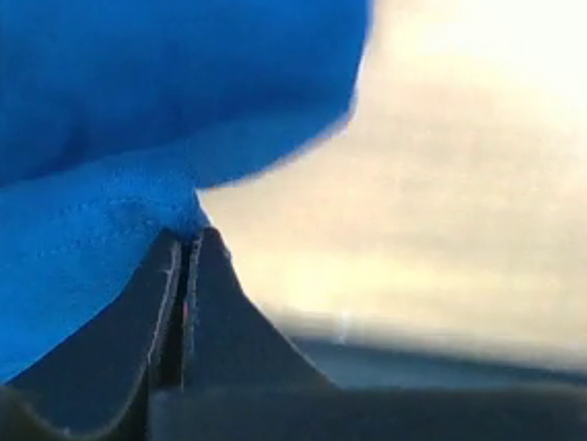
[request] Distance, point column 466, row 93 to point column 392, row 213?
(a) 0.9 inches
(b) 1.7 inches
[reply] (b) 1.7 inches
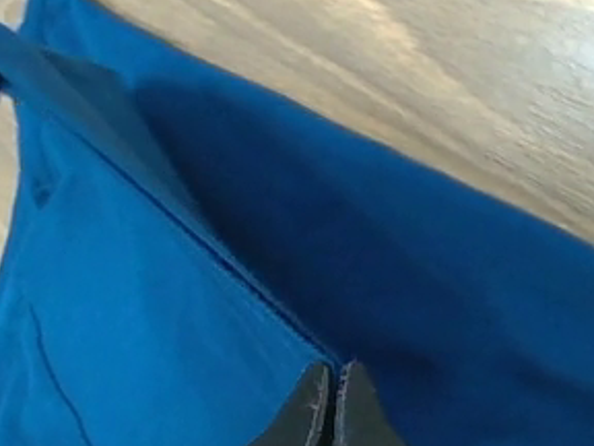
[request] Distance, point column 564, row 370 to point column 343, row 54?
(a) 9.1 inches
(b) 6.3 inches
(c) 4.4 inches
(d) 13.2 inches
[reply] (c) 4.4 inches
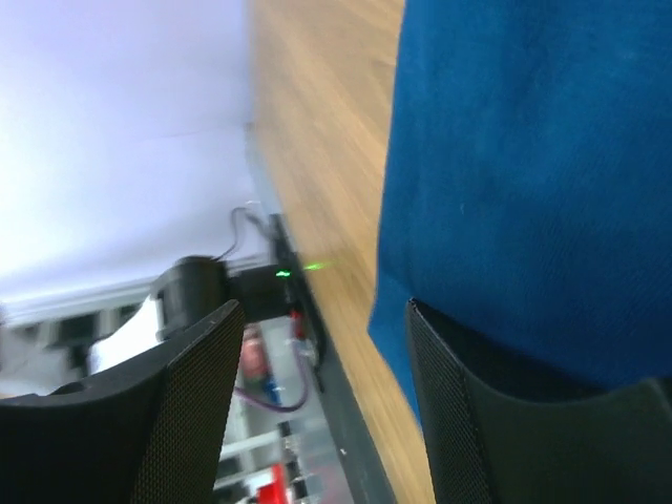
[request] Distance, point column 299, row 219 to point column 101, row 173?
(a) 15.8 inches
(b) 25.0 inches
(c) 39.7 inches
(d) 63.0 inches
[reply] (a) 15.8 inches
